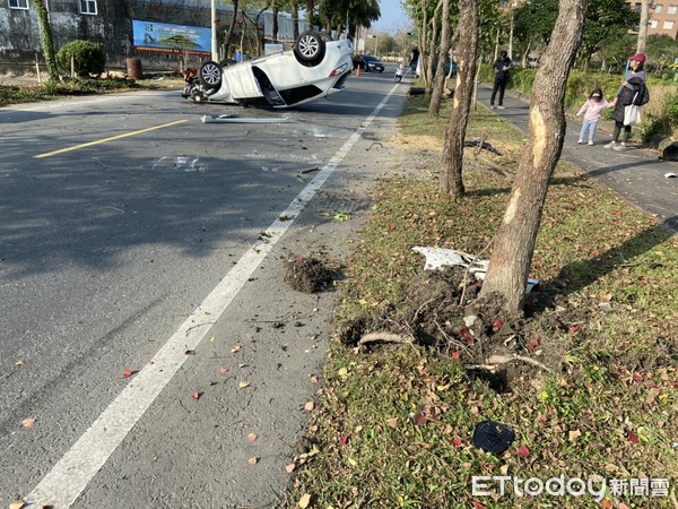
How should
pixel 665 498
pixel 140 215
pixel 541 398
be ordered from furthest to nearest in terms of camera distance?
pixel 140 215
pixel 541 398
pixel 665 498

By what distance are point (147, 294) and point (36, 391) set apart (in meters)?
1.33

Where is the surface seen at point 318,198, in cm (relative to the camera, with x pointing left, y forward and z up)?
(30, 729, 80)

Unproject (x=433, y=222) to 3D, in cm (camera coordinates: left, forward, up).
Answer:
(-113, 615, 39)

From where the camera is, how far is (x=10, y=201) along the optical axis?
20.3 ft

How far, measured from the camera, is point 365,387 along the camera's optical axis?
121 inches

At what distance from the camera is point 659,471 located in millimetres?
2551

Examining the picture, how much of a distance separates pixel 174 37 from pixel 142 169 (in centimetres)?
3401

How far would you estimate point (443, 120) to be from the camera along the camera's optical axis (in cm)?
1642

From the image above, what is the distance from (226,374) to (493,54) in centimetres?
4925

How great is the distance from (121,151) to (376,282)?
6.84 m

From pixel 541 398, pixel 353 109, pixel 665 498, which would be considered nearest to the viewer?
pixel 665 498

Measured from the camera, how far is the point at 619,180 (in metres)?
8.98

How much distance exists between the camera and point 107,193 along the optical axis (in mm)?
6793

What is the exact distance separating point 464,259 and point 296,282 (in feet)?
5.24

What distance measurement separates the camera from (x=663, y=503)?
2.38 m

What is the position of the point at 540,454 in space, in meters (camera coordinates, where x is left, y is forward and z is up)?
(-1.04, 2.64, -1.03)

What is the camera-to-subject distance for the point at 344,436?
8.93 ft

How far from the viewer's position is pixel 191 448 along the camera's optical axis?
2.65 metres

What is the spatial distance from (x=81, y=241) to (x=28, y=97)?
15219mm

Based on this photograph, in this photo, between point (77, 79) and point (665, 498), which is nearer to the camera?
point (665, 498)

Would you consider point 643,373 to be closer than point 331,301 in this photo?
Yes

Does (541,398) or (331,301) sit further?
(331,301)
